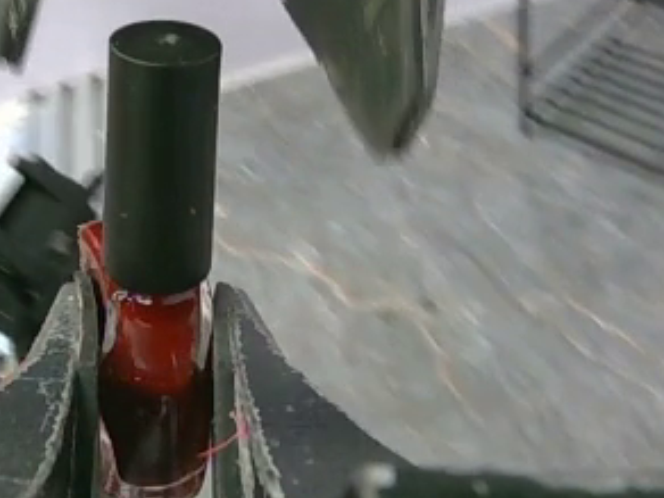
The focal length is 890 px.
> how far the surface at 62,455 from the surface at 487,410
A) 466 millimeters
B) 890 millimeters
A
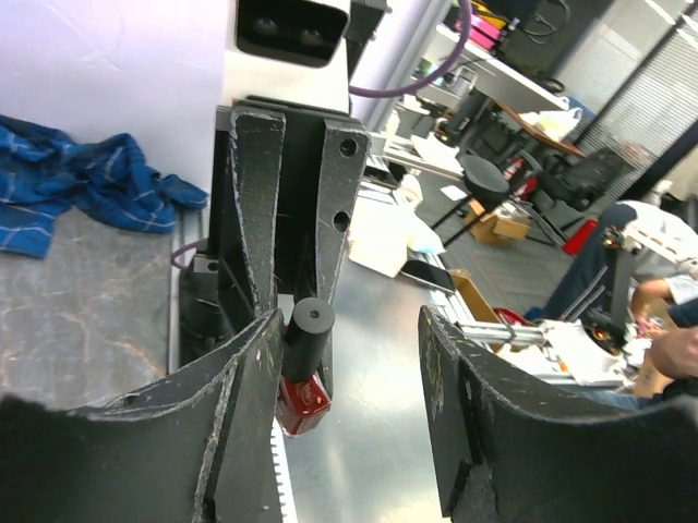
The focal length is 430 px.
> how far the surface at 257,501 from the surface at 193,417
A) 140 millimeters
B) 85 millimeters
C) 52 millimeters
C
